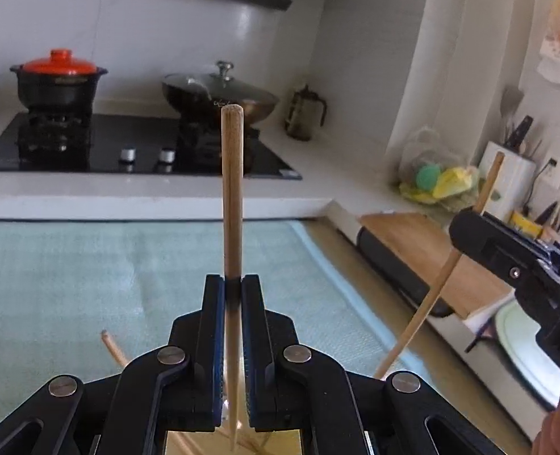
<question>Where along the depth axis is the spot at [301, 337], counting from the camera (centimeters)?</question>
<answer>Close to 50.8 centimeters.</answer>
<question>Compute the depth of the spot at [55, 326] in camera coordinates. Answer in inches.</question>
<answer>14.9 inches from the camera.</answer>
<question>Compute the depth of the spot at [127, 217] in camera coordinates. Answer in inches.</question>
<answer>I'd say 24.0 inches.</answer>
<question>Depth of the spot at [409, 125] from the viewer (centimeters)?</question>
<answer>94.8 centimeters.</answer>
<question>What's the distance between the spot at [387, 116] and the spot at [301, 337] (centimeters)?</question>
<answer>Around 70.2 centimeters.</answer>
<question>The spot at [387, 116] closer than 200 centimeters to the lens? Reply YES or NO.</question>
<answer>YES</answer>
